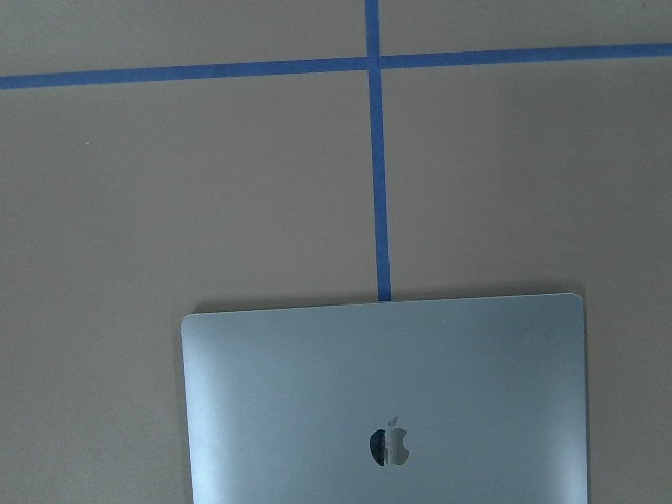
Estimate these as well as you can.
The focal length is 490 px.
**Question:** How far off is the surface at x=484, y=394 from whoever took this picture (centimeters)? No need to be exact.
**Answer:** Close to 37 cm.

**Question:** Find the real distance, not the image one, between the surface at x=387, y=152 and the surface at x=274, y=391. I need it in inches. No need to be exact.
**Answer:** They're about 8 in apart.

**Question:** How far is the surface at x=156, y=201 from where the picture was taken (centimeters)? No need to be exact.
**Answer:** Maybe 38 cm.

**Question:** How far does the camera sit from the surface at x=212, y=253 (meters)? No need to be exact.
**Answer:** About 0.38 m.

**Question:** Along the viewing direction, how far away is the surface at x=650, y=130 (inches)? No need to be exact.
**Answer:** Estimated at 15 in.

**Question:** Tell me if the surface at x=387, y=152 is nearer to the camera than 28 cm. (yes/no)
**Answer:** no

